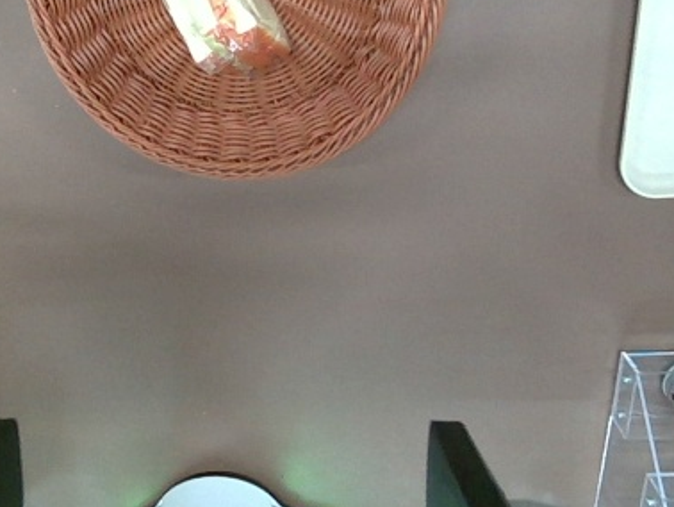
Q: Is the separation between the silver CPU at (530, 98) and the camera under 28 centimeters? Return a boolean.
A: I'd need a view that shows the silver CPU, and this one doesn't.
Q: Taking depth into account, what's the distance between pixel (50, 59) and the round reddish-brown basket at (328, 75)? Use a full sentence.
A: The segment joining pixel (50, 59) and the round reddish-brown basket at (328, 75) has a length of 20.8 centimeters.
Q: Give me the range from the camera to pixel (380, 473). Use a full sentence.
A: Pixel (380, 473) has a depth from the camera of 73.9 centimeters.
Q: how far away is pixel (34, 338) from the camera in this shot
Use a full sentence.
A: Relative to the camera, pixel (34, 338) sits at a depth of 65.2 centimeters.
